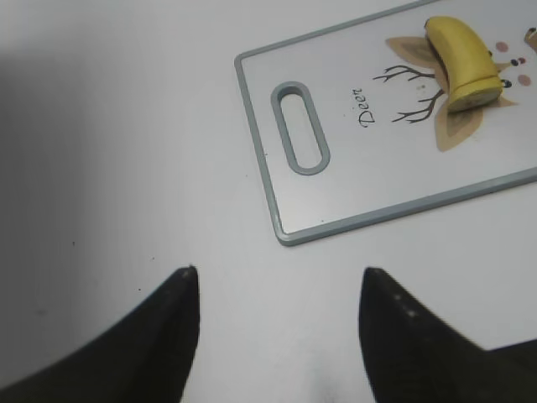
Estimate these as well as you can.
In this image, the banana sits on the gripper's right.
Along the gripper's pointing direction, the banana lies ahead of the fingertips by 267 mm.
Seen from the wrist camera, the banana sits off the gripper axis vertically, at 30 mm up.
